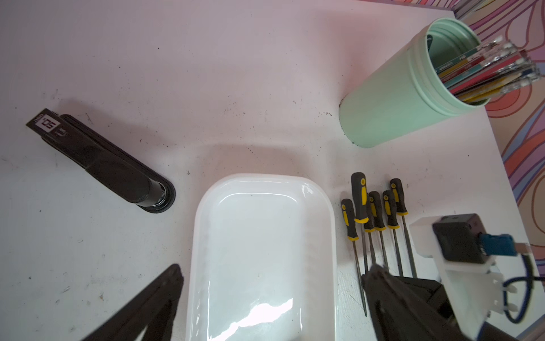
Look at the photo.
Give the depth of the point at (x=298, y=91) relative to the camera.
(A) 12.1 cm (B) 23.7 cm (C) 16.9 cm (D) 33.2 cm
D

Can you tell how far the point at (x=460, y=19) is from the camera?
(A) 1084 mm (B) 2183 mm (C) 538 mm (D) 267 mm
C

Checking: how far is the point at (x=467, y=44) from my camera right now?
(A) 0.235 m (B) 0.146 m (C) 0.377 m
A

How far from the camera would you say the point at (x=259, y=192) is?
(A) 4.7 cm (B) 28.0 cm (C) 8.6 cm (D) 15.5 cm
B

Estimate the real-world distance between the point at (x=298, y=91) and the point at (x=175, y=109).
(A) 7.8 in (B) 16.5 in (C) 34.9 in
A

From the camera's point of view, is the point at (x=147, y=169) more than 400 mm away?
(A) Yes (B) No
B

